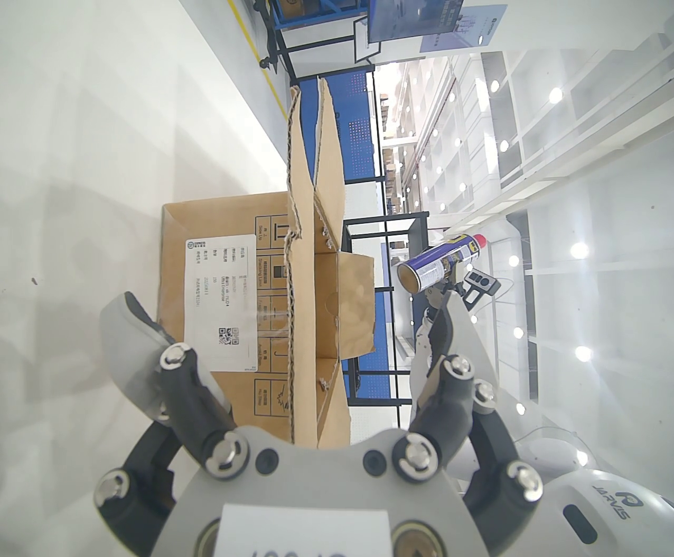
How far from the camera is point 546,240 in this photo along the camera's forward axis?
4.264 meters

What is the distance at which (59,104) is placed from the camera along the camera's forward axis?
0.150m

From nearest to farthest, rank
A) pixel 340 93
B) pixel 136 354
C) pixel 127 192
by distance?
pixel 136 354 < pixel 127 192 < pixel 340 93

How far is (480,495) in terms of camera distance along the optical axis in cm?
6.6

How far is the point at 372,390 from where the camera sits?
3.163 metres

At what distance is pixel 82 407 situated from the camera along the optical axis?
6.26 inches

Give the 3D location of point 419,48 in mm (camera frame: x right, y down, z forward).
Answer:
(989, -2743, 2970)

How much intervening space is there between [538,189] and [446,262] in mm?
4969

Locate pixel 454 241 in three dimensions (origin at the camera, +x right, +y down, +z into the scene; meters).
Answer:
(0.235, -0.074, 0.516)

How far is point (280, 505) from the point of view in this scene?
50 mm

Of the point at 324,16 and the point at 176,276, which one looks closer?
the point at 176,276

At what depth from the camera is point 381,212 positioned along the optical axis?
326.5 cm

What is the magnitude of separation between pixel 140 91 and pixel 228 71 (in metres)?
1.953

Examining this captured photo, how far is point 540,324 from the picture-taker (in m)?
4.424

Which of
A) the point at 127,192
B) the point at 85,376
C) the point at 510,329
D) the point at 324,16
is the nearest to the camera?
the point at 85,376

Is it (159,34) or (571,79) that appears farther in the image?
(571,79)

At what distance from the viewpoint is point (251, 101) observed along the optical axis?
200.5cm

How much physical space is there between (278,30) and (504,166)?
410.3 centimetres

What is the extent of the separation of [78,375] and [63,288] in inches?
2.50

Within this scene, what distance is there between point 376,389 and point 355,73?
403.4 centimetres

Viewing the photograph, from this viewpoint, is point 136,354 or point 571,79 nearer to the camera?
point 136,354

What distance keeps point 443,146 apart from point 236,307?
20.148 feet

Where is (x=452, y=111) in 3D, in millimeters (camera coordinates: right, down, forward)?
(2222, -3198, 4887)
